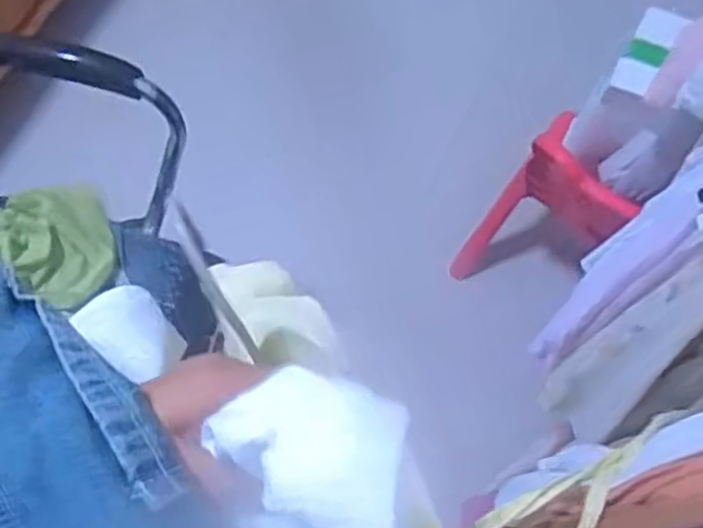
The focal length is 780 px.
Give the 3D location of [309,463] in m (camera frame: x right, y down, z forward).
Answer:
(-0.015, 0.070, 0.263)

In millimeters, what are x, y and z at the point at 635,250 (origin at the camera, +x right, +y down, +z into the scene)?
(324, -10, 928)

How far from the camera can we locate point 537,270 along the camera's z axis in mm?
1688

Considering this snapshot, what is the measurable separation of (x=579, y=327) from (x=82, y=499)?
84.8 centimetres

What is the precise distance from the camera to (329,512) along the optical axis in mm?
252

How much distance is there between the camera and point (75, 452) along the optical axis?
27.0cm

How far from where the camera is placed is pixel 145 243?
115.1 cm

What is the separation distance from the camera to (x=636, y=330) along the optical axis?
2.728ft

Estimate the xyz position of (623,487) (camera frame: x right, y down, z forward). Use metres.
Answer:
(0.230, 0.192, 0.662)

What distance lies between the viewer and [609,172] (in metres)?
1.219

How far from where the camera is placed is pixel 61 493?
266mm

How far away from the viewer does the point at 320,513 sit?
252mm

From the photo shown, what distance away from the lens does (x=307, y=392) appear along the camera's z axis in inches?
11.00
